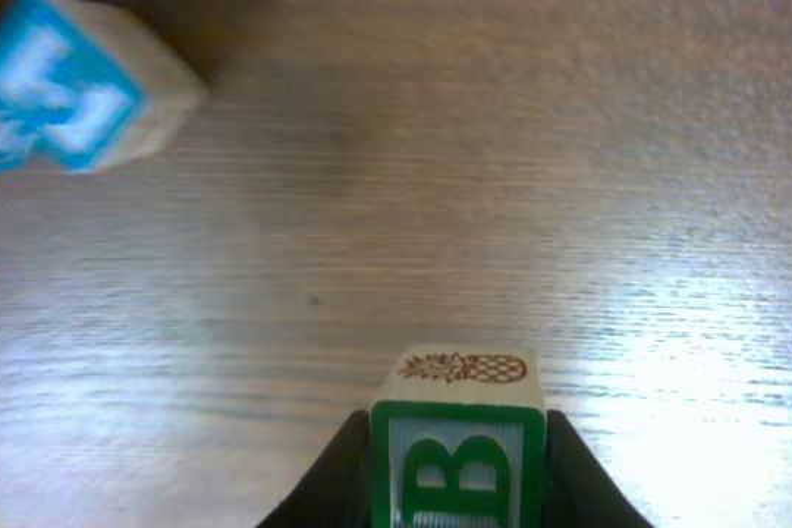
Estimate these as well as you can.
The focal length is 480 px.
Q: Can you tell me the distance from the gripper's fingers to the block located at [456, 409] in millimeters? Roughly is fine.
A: 27 millimeters
